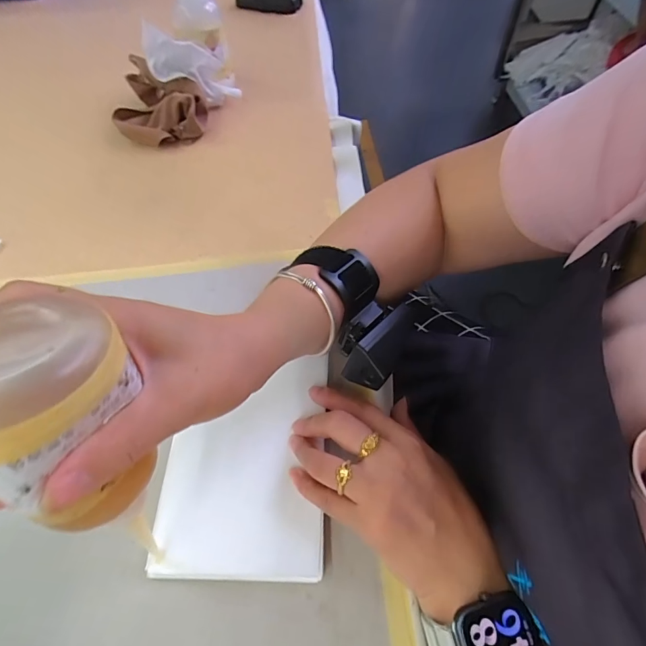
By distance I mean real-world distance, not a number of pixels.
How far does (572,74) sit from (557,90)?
82mm

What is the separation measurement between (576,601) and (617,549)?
0.114ft

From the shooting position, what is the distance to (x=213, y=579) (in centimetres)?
25.2

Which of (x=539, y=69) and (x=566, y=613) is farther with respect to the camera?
(x=539, y=69)

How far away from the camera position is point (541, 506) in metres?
0.21

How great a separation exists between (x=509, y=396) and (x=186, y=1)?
0.54 meters

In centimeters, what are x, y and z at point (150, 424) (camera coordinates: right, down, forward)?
(-7.3, 4.3, 16.8)

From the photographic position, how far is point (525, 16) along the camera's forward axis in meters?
1.64

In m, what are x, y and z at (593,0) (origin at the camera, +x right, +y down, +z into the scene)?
(0.997, -1.192, 1.515)

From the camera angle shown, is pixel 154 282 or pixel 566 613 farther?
pixel 154 282

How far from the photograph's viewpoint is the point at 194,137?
1.548ft

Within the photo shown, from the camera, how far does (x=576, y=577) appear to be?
0.600 feet

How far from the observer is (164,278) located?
384 mm

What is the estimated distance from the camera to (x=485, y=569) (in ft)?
0.75

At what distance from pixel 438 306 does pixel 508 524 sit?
39.7 cm

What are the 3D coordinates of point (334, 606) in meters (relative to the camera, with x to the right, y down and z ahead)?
(0.007, 0.175, 0.245)

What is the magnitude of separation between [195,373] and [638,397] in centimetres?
21.0

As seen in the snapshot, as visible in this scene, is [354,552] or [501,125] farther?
[501,125]

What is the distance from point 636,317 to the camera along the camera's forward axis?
0.652 ft

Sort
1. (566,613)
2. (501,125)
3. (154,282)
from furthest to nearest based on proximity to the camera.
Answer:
(501,125) > (154,282) > (566,613)

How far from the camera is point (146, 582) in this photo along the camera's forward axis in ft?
0.84

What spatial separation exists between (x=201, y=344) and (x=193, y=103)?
15.10 inches

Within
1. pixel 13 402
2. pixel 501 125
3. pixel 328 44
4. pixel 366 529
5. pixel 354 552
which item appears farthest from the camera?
pixel 501 125
